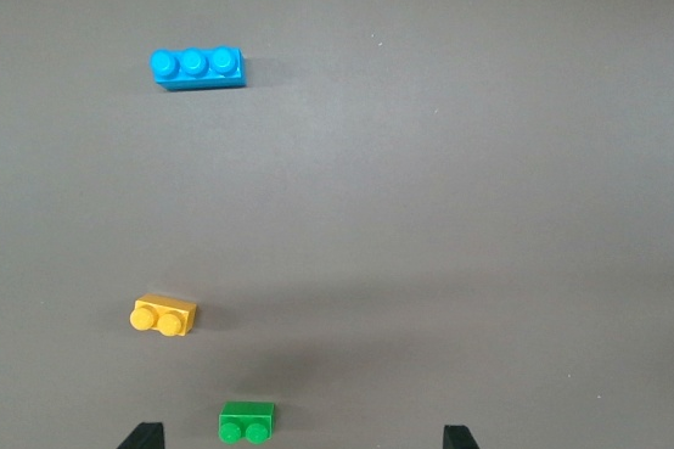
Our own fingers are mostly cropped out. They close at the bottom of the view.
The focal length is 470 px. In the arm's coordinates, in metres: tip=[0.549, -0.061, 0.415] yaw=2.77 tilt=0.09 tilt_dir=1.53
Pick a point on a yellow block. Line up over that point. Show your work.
Yellow block: pixel (168, 315)
Where the gripper would land: (318, 249)
Gap right in the image ≈ -0.172 m
Gap up in the image ≈ -0.064 m
Image right, in the arm's axes = (cos(yaw), sin(yaw)) = (cos(2.77), sin(2.77)) = (-0.932, 0.363)
Image up, in the arm's axes = (-sin(yaw), cos(yaw)) = (-0.363, -0.932)
Move = gap right × image right + gap up × image up = -0.172 × (-0.932, 0.363) + (-0.064) × (-0.363, -0.932) = (0.184, -0.003) m
Goal = tip + move = (0.549, -0.061) + (0.184, -0.003) = (0.733, -0.064) m
Length of the move = √(0.184² + (-0.003)²) = 0.184 m
Already lined up (within 0.02 m)? 0.184 ≥ 0.02, so no
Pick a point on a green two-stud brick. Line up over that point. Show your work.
Green two-stud brick: pixel (241, 419)
Where the gripper would land: (318, 249)
Gap right in the image ≈ -0.097 m
Gap up in the image ≈ -0.198 m
Image right, in the arm's axes = (cos(yaw), sin(yaw)) = (cos(2.77), sin(2.77)) = (-0.932, 0.363)
Image up, in the arm's axes = (-sin(yaw), cos(yaw)) = (-0.363, -0.932)
Move = gap right × image right + gap up × image up = -0.097 × (-0.932, 0.363) + (-0.198) × (-0.363, -0.932) = (0.162, 0.149) m
Goal = tip + move = (0.549, -0.061) + (0.162, 0.149) = (0.711, 0.088) m
Length of the move = √(0.162² + 0.149²) = 0.220 m
Already lined up (within 0.02 m)? 0.220 ≥ 0.02, so no
